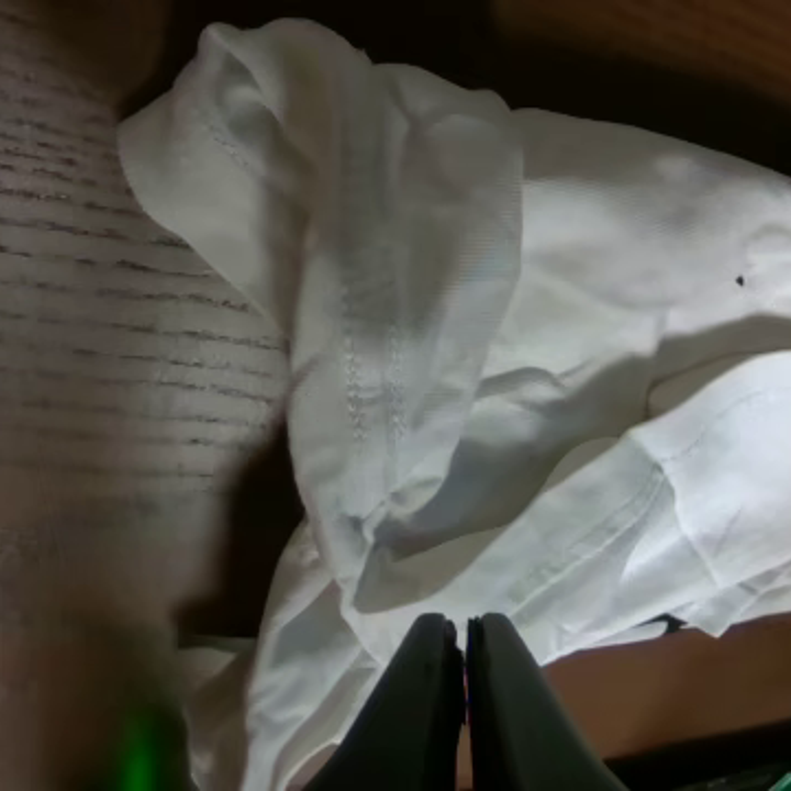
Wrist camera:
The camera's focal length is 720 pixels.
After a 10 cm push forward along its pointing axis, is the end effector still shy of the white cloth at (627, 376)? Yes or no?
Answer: no
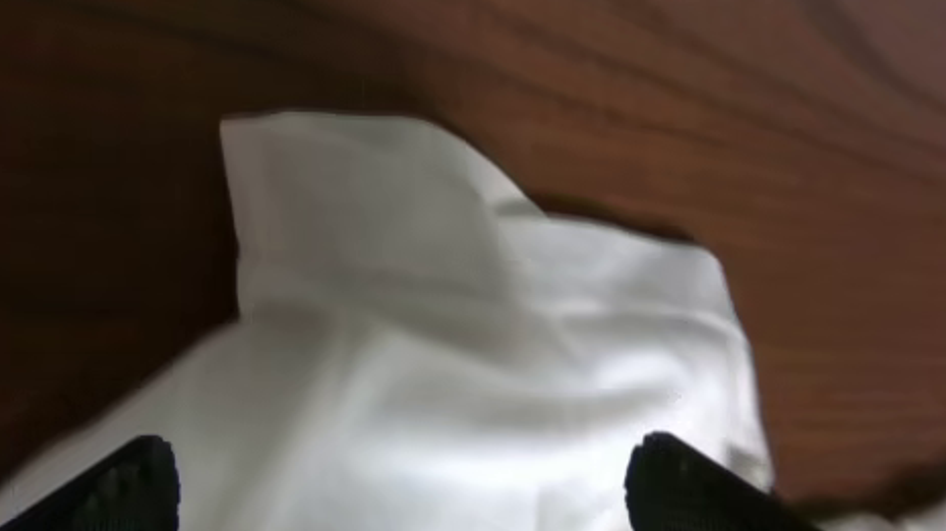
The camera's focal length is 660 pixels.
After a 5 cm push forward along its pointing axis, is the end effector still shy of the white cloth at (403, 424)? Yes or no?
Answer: no
